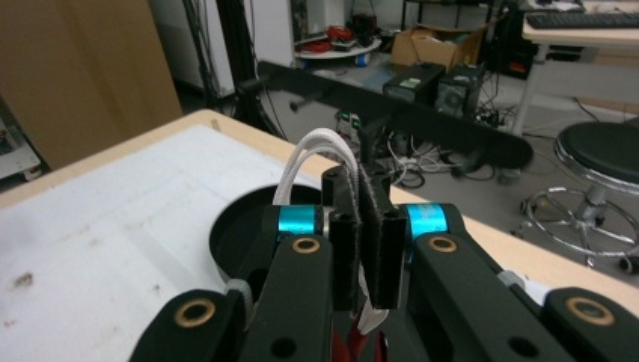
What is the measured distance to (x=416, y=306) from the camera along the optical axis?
0.073m

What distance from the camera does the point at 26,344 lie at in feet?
0.996

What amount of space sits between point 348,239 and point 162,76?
2.079 metres

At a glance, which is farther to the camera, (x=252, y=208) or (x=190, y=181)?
(x=190, y=181)

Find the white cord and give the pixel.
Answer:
[318,138]

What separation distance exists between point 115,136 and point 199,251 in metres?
1.763

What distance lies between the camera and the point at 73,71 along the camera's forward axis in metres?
1.556

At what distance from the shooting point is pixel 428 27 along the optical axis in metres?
2.541

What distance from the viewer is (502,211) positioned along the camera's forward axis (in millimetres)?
1312

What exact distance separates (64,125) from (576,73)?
7.868 feet

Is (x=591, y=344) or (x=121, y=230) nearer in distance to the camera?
(x=591, y=344)

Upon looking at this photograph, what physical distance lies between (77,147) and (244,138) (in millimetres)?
1548

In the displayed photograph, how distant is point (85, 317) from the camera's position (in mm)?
322

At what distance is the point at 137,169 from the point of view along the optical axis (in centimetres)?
53.2

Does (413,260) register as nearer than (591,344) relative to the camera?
No

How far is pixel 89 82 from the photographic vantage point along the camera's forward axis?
5.314 ft

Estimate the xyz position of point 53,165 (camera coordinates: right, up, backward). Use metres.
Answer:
(-1.356, 0.078, -1.659)

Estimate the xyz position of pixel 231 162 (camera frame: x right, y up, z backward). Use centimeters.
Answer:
(-14.2, 3.0, -53.1)
